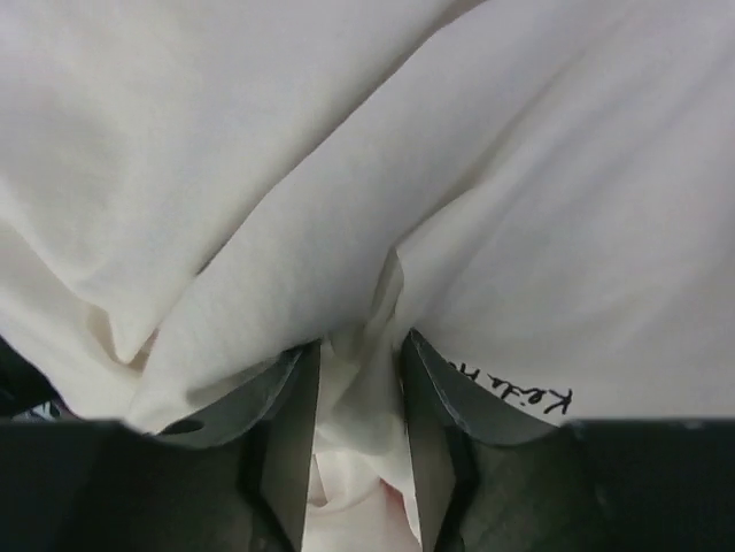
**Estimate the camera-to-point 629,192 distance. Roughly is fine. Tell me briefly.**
Maybe 5 inches.

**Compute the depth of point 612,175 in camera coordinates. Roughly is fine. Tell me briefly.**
Maybe 5 inches.

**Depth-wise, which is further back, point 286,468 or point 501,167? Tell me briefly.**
Point 501,167.

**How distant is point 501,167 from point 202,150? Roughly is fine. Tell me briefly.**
3 inches

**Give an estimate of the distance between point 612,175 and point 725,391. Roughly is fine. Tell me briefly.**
It comes to 3 inches.

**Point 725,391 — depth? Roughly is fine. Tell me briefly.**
Close to 5 inches.

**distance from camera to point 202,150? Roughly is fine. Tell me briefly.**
Looks like 5 inches.

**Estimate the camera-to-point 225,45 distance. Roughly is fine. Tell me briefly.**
5 inches or so.

